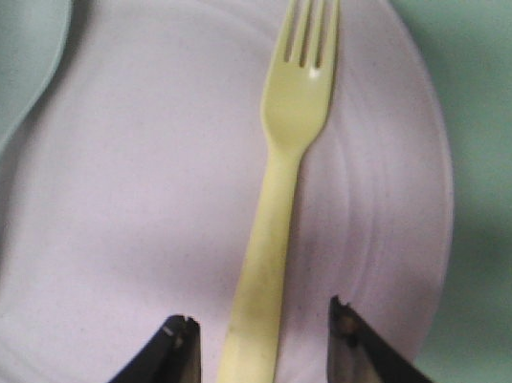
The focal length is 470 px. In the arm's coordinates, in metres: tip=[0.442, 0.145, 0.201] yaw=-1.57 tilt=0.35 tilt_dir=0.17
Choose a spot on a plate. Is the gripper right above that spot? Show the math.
Plate: at (135, 172)
Where the gripper would land: (273, 298)
Offset right in the picture ≈ -0.053 m
Offset up in the picture ≈ 0.050 m
Picture right, in the arm's axes = (cos(yaw), sin(yaw)) = (cos(-1.57), sin(-1.57)) = (0.001, -1.000)
Picture up, in the arm's axes = (-sin(yaw), cos(yaw)) = (1.000, 0.001)
Move = offset right × picture right + offset up × picture up = -0.053 × (0.001, -1.000) + 0.050 × (1.000, 0.001) = (0.050, 0.053) m
New position = tip + move = (0.442, 0.145) + (0.050, 0.053) = (0.492, 0.198) m
Length of the move = √(0.050² + 0.053²) = 0.073 m
Lined up (within 0.02 m)? 0.073 ≥ 0.02, so no
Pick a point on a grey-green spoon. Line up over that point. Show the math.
Grey-green spoon: at (24, 32)
Where the gripper would land: (273, 298)
Offset right in the picture ≈ -0.087 m
Offset up in the picture ≈ 0.100 m
Picture right, in the arm's axes = (cos(yaw), sin(yaw)) = (cos(-1.57), sin(-1.57)) = (0.001, -1.000)
Picture up, in the arm's axes = (-sin(yaw), cos(yaw)) = (1.000, 0.001)
Move = offset right × picture right + offset up × picture up = -0.087 × (0.001, -1.000) + 0.100 × (1.000, 0.001) = (0.100, 0.087) m
New position = tip + move = (0.442, 0.145) + (0.100, 0.087) = (0.542, 0.232) m
Length of the move = √(0.100² + 0.087²) = 0.133 m
Already lined up (within 0.02 m)? 0.133 ≥ 0.02, so no
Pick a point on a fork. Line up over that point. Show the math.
Fork: at (299, 85)
Where the gripper would land: (273, 298)
Offset right in the picture ≈ 0.012 m
Offset up in the picture ≈ 0.080 m
Picture right, in the arm's axes = (cos(yaw), sin(yaw)) = (cos(-1.57), sin(-1.57)) = (0.001, -1.000)
Picture up, in the arm's axes = (-sin(yaw), cos(yaw)) = (1.000, 0.001)
Move = offset right × picture right + offset up × picture up = 0.012 × (0.001, -1.000) + 0.080 × (1.000, 0.001) = (0.080, -0.012) m
New position = tip + move = (0.442, 0.145) + (0.080, -0.012) = (0.522, 0.133) m
Length of the move = √(0.080² + (-0.012)²) = 0.081 m
Already lined up (within 0.02 m)? 0.081 ≥ 0.02, so no
